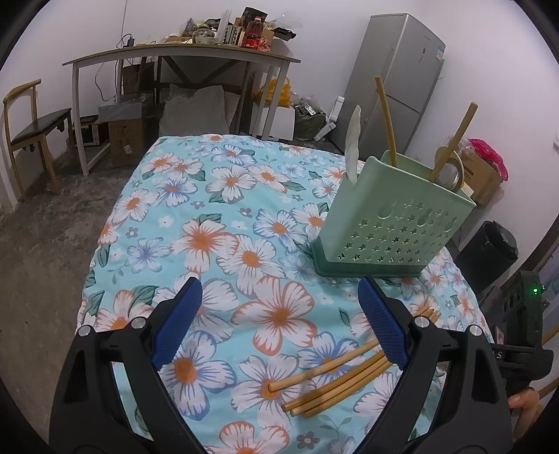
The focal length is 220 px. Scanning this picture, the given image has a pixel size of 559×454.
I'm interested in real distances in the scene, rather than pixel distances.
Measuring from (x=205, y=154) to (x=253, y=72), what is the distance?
1845 millimetres

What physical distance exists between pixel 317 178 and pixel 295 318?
0.257 m

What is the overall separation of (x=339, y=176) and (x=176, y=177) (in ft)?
0.936

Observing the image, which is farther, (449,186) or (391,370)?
(449,186)

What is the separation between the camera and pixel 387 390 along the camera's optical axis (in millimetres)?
136

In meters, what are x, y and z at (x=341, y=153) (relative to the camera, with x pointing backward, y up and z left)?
(-2.050, 0.704, -0.617)

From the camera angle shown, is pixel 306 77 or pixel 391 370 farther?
pixel 306 77

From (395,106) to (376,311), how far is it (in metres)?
2.081

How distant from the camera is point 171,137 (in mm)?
387

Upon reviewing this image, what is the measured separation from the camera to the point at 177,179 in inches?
10.87

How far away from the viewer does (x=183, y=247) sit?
196 millimetres

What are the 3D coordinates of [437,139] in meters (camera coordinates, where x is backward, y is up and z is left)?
(-1.558, 0.799, -1.518)

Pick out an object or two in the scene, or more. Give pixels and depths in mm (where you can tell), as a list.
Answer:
- green perforated utensil holder [394,217]: 190 mm
- fridge [394,80]: 1366 mm
- cluttered desk [181,56]
- chair [31,129]
- black bin [488,251]

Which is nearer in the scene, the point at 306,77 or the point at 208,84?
the point at 208,84

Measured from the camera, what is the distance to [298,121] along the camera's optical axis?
1.799 m

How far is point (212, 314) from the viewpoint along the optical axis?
155 mm

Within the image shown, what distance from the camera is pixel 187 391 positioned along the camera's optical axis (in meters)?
0.104

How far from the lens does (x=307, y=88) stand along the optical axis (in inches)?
74.87
